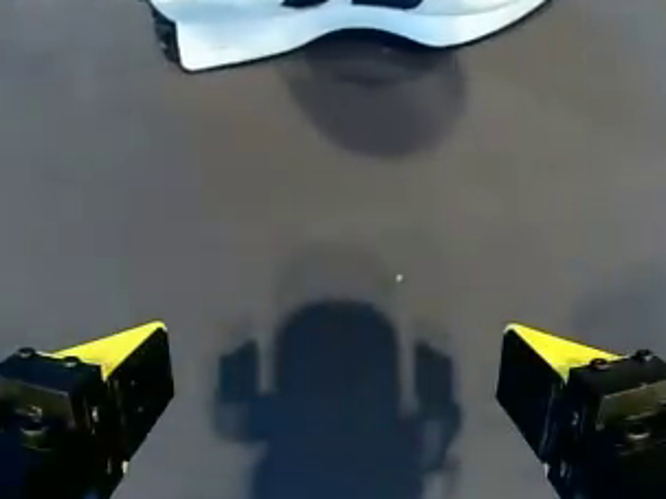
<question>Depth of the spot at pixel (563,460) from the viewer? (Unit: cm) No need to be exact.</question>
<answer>8 centimeters</answer>
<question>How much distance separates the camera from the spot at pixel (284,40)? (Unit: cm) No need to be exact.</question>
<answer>25 centimeters</answer>
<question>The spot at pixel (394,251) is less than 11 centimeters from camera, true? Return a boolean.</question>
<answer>False</answer>
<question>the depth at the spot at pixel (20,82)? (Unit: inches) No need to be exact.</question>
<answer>10 inches</answer>
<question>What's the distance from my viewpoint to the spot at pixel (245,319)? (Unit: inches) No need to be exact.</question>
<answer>10 inches</answer>
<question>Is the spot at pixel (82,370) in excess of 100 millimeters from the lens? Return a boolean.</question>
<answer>False</answer>
